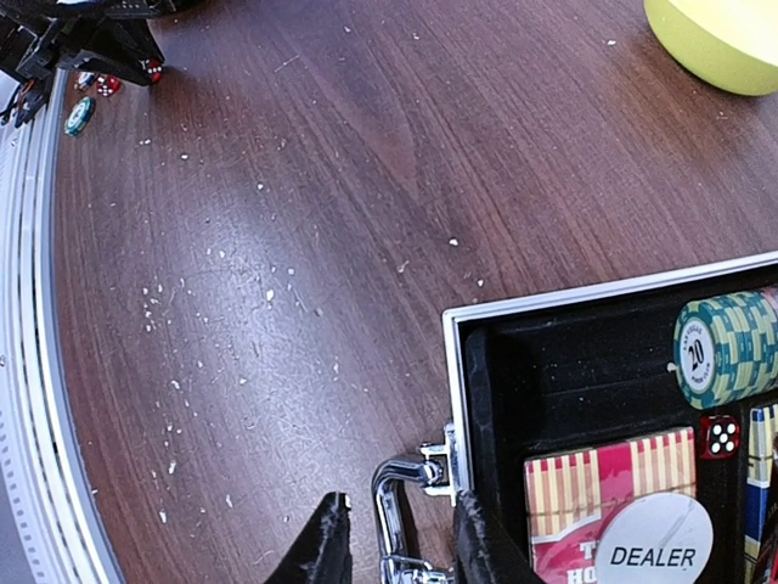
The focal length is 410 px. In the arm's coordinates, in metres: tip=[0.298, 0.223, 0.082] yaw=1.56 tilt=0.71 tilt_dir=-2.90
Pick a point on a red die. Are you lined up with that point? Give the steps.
Red die: pixel (720, 431)
Going straight down, the gripper lands at: (428, 477)
Error right in the image ≈ 0.113 m
Error up in the image ≈ 0.005 m
Image right, in the arm's axes = (cos(yaw), sin(yaw)) = (cos(1.56), sin(1.56)) = (0.011, 1.000)
Image up, in the arm's axes = (-sin(yaw), cos(yaw)) = (-1.000, 0.011)
Move = error right × image right + error up × image up = 0.113 × (0.011, 1.000) + 0.005 × (-1.000, 0.011) = (-0.004, 0.113) m
Goal = tip + move = (0.298, 0.223) + (-0.004, 0.113) = (0.294, 0.336) m
Distance to move = √((-0.004)² + 0.113²) = 0.113 m
Lined up (within 0.02 m)? 0.113 ≥ 0.02, so no
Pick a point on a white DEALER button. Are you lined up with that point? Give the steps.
White DEALER button: pixel (658, 542)
Going straight down, the gripper lands at: (428, 477)
Error right in the image ≈ 0.083 m
Error up in the image ≈ -0.031 m
Image right, in the arm's axes = (cos(yaw), sin(yaw)) = (cos(1.56), sin(1.56)) = (0.011, 1.000)
Image up, in the arm's axes = (-sin(yaw), cos(yaw)) = (-1.000, 0.011)
Move = error right × image right + error up × image up = 0.083 × (0.011, 1.000) + (-0.031) × (-1.000, 0.011) = (0.032, 0.083) m
Goal = tip + move = (0.298, 0.223) + (0.032, 0.083) = (0.330, 0.306) m
Distance to move = √(0.032² + 0.083²) = 0.089 m
Lined up (within 0.02 m)? 0.089 ≥ 0.02, so no
